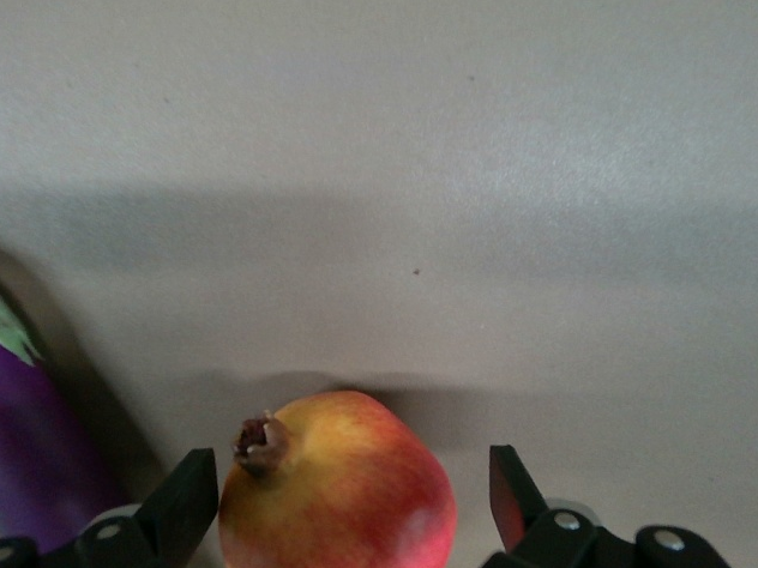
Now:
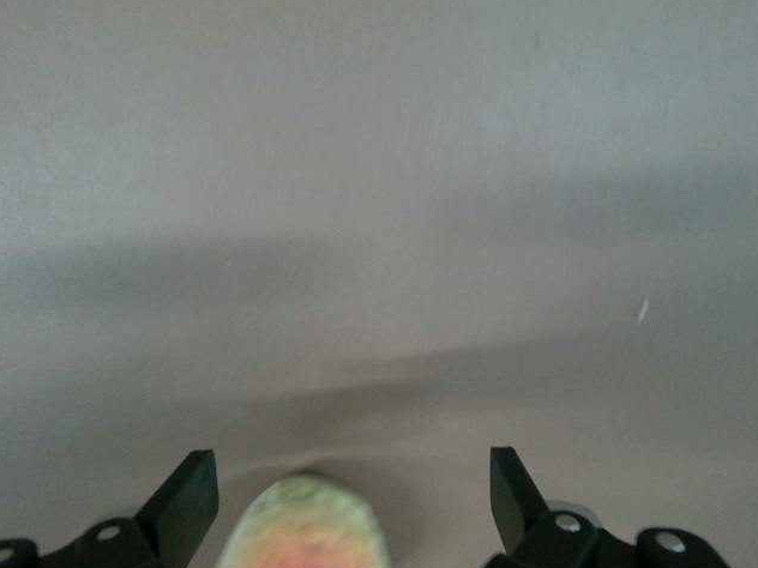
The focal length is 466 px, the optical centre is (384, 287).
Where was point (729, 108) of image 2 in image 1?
[626, 380]
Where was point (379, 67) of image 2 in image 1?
[233, 284]
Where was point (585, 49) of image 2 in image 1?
[472, 298]
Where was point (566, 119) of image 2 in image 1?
[441, 367]
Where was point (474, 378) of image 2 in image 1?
out of view
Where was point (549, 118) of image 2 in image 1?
[422, 364]
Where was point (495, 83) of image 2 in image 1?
[364, 319]
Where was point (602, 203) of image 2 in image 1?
[471, 458]
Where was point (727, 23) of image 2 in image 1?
[632, 295]
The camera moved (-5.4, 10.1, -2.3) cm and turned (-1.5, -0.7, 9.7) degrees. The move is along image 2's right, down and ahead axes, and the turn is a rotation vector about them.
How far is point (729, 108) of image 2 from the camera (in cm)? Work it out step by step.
In image 1: (626, 380)
Lens distortion: small
With the camera's turn undone = (626, 380) rotated by (1.5, 0.7, -9.7) degrees = (644, 325)
Shift in y = 325 − 108 = 217 px
Pixels from centre = 325 − 287 = 38 px
Depth = (focal length × move down − pixels from centre × move ahead) ÷ shift = (466 × 10.1 − 38 × (-2.3)) ÷ 217 = (4706.6 − (-87.4)) ÷ 217 = 4794 ÷ 217 = 22.1 cm
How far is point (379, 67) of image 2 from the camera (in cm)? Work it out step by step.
In image 1: (233, 284)
Lens distortion: small
With the camera's turn undone = (233, 284) rotated by (1.5, 0.7, -9.7) degrees = (240, 297)
Shift in y = 297 − 67 = 230 px
Pixels from centre = 297 − 287 = 10 px
Depth = (focal length × move down − pixels from centre × move ahead) ÷ shift = (466 × 10.1 − 10 × (-2.3)) ÷ 230 = (4706.6 − (-23)) ÷ 230 = 4729.6 ÷ 230 = 20.6 cm
